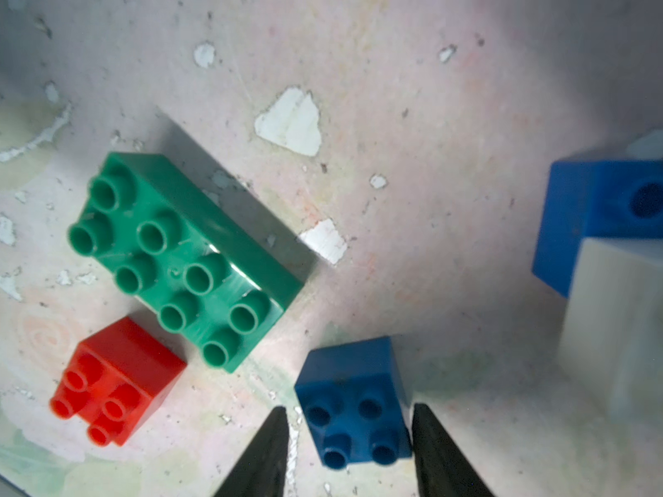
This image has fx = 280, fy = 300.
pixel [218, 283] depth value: 0.083 m
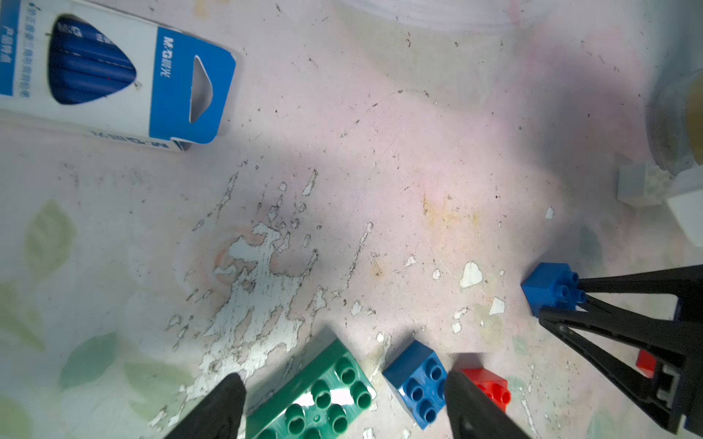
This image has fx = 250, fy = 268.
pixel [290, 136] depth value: 0.141 m
